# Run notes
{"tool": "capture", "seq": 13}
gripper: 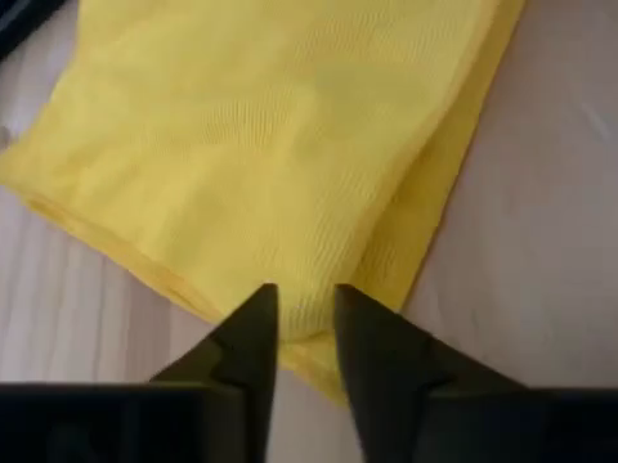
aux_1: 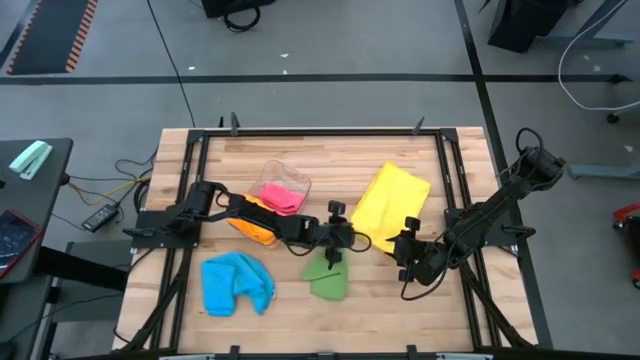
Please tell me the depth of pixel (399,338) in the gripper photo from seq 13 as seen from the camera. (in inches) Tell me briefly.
I'd estimate 2.9 inches.
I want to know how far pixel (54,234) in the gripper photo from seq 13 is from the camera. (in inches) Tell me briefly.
Roughly 9.3 inches.
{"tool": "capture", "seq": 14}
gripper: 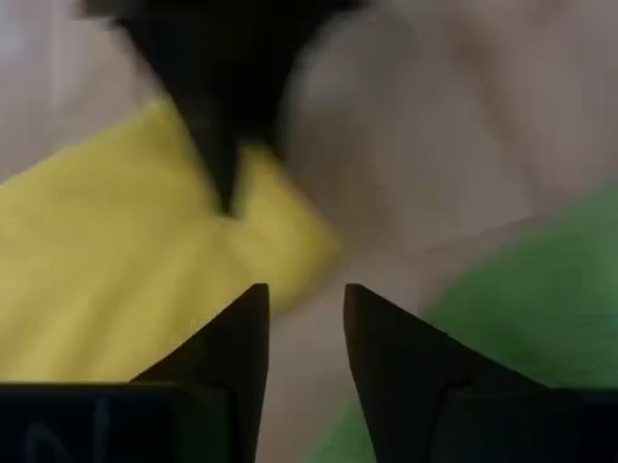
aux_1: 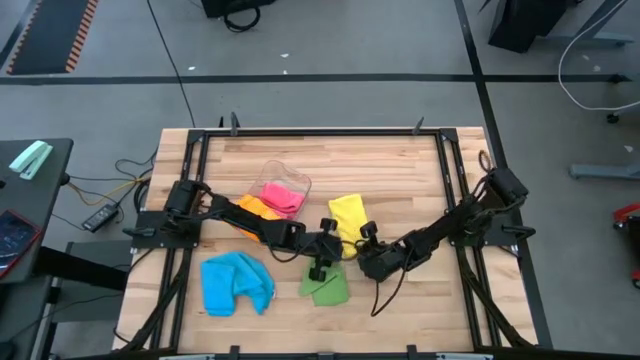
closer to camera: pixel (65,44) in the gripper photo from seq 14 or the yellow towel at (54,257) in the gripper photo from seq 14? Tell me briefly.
That would be the yellow towel at (54,257) in the gripper photo from seq 14.
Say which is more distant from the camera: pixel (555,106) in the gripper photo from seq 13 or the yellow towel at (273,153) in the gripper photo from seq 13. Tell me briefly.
Farther: the yellow towel at (273,153) in the gripper photo from seq 13
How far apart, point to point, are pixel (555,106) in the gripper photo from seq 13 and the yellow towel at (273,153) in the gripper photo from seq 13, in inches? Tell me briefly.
~3.6 inches
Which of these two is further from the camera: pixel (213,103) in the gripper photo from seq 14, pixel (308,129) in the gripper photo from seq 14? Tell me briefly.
Pixel (308,129) in the gripper photo from seq 14.
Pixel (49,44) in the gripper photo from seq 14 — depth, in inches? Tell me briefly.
Depth: 8.2 inches.
